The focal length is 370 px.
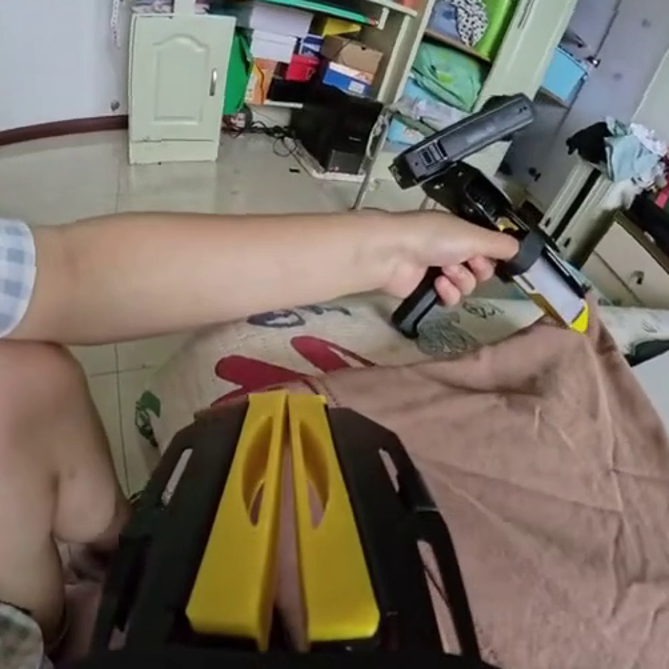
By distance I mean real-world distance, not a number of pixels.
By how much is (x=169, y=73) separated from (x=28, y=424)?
1799mm

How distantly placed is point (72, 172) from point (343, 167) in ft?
4.612

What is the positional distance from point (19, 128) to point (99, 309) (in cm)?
254.7

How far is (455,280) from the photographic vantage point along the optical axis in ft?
1.001

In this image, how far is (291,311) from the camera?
0.315m

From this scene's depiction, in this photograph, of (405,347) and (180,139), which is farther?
(180,139)

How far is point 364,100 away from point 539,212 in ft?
4.584

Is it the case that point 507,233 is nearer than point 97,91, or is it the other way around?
point 507,233

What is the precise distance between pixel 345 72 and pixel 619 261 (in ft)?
5.367

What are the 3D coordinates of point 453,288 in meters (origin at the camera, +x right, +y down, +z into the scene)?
(0.099, -0.040, 0.309)

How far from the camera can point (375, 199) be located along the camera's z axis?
6.844 ft

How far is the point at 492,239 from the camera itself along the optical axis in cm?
28.4

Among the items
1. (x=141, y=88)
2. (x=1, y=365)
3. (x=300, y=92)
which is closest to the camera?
(x=1, y=365)

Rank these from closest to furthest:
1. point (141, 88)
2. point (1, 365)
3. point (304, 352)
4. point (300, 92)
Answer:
point (1, 365) → point (304, 352) → point (141, 88) → point (300, 92)

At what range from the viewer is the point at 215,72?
1478 millimetres

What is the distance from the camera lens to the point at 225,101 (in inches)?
67.97

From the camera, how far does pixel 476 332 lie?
0.381 m

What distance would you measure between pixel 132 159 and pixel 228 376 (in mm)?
1902

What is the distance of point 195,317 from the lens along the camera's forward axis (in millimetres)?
244

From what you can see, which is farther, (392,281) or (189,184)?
(189,184)

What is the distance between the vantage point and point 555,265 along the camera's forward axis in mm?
299

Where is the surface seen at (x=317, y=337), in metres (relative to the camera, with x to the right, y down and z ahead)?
(-0.013, 0.002, 0.300)

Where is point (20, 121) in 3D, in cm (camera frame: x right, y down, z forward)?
(-177.8, -137.9, 158.0)
